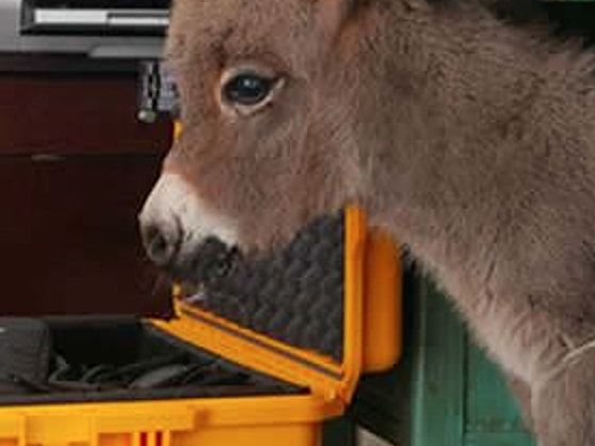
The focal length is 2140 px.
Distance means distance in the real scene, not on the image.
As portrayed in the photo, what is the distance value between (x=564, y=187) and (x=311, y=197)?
0.22 m

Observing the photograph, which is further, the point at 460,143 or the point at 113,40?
the point at 113,40

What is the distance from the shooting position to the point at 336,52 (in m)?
1.85

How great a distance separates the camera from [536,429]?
1859 millimetres

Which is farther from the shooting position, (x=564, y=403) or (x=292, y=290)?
(x=292, y=290)

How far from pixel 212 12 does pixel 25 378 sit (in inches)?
26.6

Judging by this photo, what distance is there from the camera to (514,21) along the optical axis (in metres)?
1.88

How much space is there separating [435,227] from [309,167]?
124mm

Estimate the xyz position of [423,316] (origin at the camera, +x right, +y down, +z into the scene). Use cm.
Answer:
(13, 10, 228)

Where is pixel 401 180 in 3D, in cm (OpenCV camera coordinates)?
(9, -4, 188)

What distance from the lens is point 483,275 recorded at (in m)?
1.87

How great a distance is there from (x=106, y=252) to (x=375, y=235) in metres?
1.48

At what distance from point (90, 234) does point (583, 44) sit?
183 cm

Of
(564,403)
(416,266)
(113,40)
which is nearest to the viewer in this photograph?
(564,403)

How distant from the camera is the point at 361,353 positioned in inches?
86.8

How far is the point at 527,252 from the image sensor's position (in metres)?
1.84

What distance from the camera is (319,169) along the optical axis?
1.87m

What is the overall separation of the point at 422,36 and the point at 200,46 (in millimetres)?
194

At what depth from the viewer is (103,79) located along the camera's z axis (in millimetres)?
3610

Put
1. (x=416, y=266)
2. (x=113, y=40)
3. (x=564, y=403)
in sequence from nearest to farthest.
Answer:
(x=564, y=403)
(x=416, y=266)
(x=113, y=40)

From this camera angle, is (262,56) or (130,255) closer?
(262,56)

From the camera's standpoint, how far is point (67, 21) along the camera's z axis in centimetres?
354

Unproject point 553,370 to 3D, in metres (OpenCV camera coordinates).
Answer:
(0.22, 0.13, 1.83)
